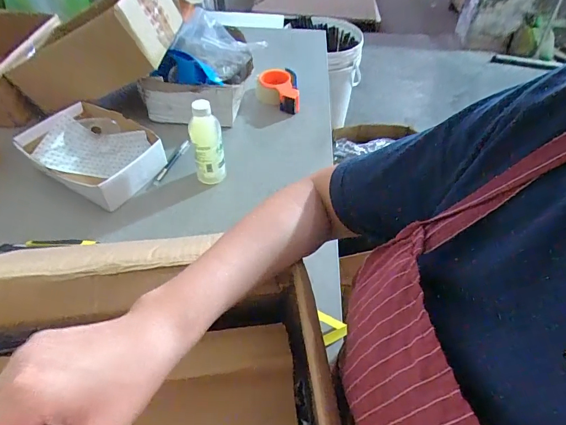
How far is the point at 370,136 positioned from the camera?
54.91 inches

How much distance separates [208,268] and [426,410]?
0.19 meters

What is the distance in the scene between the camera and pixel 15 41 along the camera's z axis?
0.96 meters

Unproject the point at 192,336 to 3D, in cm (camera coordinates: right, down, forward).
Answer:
(-6.3, 8.7, 25.4)

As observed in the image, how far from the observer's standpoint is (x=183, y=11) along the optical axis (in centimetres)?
128.1

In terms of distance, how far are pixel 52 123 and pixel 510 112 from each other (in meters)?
0.81

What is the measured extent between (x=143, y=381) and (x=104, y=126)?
68.2 cm

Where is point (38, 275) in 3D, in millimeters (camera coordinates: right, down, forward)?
(-235, 61, 351)

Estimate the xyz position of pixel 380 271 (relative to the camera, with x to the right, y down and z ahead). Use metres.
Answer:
(0.073, 0.044, 0.272)

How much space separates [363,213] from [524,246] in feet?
0.52

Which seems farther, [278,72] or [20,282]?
[278,72]

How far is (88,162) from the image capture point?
30.09 inches

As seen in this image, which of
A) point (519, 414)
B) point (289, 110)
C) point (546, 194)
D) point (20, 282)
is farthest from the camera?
point (289, 110)

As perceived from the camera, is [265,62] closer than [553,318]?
No

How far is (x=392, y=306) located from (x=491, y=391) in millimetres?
71

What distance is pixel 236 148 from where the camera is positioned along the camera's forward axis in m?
0.80

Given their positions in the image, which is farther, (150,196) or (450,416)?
(150,196)

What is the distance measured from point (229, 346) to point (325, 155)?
58.6 centimetres

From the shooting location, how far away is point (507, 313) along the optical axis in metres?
0.20

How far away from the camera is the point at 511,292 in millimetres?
202

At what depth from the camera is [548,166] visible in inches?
8.37

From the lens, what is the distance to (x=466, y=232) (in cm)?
23.2

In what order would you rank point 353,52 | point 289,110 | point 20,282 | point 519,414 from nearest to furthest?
point 519,414
point 20,282
point 289,110
point 353,52
